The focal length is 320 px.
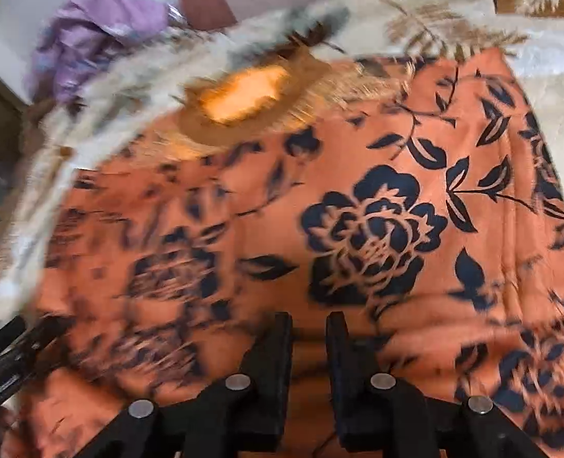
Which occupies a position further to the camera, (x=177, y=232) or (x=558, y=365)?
(x=177, y=232)

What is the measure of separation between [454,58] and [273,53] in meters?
0.18

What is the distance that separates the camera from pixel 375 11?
27.8 cm

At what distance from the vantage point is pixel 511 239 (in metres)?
0.12

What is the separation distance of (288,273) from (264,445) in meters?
0.10

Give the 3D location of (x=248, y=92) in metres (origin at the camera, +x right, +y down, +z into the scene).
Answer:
(-0.030, -0.119, 0.254)

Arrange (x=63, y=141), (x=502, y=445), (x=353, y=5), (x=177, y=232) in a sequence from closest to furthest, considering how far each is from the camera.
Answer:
(x=502, y=445) → (x=177, y=232) → (x=353, y=5) → (x=63, y=141)

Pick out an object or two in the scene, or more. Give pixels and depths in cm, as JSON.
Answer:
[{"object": "garment", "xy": [378, 234], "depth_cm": 15.0}]

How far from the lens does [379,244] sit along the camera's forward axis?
0.15 metres

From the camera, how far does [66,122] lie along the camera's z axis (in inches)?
19.45

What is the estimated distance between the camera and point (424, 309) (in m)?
0.13

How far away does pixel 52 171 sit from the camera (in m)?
0.38

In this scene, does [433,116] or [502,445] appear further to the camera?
[433,116]

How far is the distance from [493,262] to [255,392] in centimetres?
11.8

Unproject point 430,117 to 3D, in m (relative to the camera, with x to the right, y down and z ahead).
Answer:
(0.089, -0.068, 0.166)

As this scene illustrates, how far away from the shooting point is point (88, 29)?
0.38 m

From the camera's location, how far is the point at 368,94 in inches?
7.95

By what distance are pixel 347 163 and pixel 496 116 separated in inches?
4.02
